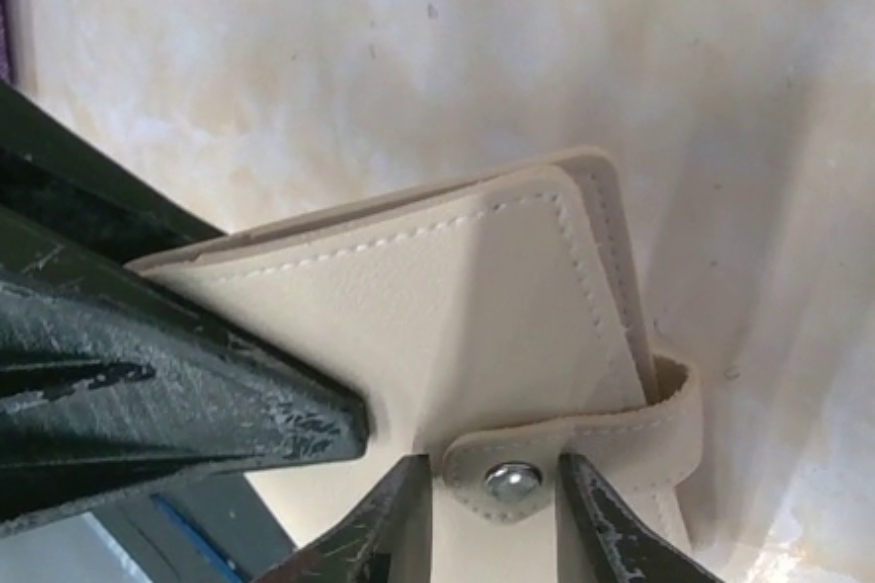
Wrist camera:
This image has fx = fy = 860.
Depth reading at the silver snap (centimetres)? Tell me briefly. The camera is 14.2 cm from the silver snap.
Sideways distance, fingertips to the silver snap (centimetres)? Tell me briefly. Just about 0.3 cm to the right.
